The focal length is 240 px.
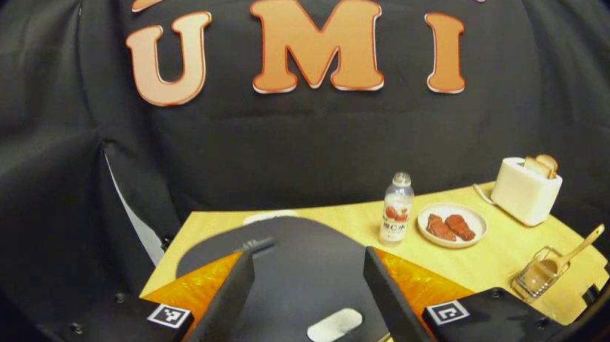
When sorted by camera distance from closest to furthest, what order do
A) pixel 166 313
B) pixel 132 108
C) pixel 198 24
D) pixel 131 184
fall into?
pixel 166 313 → pixel 198 24 → pixel 132 108 → pixel 131 184

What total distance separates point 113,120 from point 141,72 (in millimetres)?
233

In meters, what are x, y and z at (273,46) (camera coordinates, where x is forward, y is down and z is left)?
(0.535, -0.370, 0.083)

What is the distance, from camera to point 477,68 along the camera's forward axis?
568mm

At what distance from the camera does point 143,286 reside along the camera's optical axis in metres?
0.76

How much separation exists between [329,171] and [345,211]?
5.89 inches

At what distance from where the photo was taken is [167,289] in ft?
0.30

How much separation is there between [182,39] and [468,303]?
77.8 centimetres

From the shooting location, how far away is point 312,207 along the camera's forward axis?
2.513 feet

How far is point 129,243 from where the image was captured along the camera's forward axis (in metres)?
0.74

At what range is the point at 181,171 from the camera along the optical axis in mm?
735

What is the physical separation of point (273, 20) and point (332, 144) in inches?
17.02

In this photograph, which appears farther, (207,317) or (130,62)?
(130,62)

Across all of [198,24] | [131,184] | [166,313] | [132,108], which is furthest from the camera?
[131,184]

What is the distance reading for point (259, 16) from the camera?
1.615 feet

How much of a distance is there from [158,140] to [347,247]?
721 mm

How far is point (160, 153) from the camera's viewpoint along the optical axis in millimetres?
726

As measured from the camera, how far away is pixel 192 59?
540 mm

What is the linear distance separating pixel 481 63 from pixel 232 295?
928 mm

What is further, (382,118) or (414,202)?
(414,202)

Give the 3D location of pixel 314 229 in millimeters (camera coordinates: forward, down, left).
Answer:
(320, 93, -14)

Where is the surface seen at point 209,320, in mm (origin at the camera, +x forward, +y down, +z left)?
(75, 72, 39)
